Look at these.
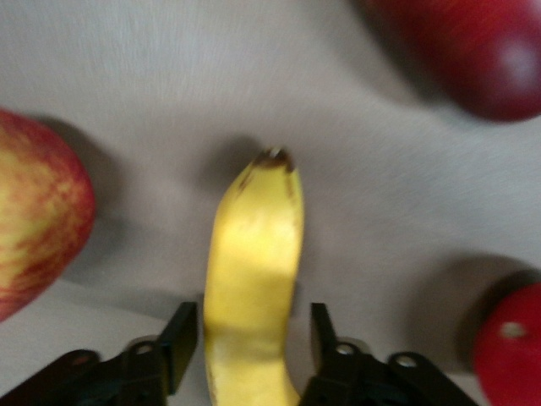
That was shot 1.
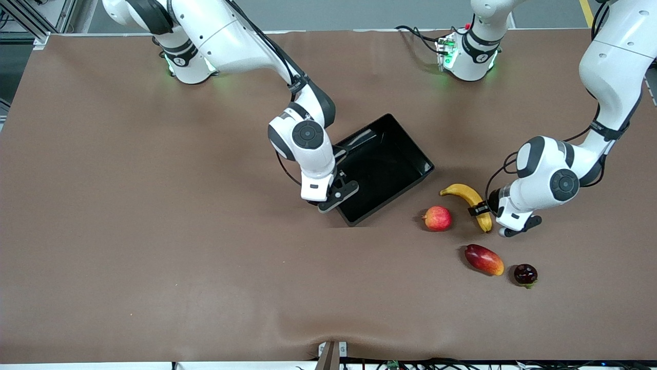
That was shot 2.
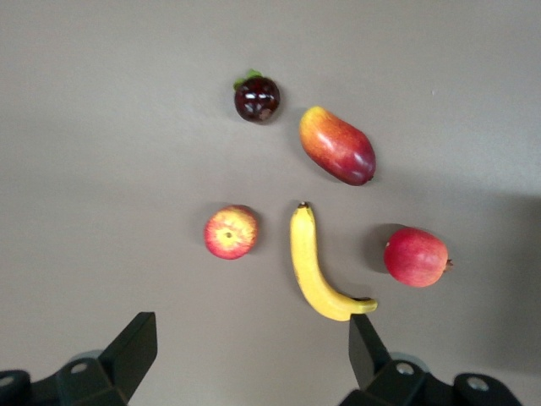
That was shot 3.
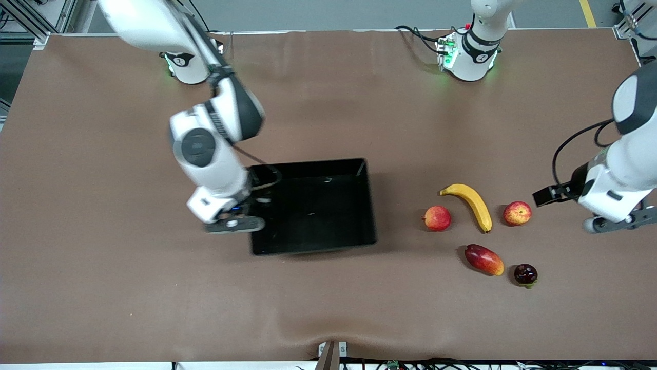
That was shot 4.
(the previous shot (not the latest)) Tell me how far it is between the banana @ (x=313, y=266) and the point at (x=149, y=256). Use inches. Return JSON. {"estimate_in": 10.3}
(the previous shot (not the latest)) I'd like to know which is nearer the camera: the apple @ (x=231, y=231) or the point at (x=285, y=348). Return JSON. {"estimate": "apple @ (x=231, y=231)"}
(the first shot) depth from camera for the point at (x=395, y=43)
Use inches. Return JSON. {"estimate_in": 5.2}
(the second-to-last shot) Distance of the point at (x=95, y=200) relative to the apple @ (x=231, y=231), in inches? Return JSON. {"estimate_in": 9.6}
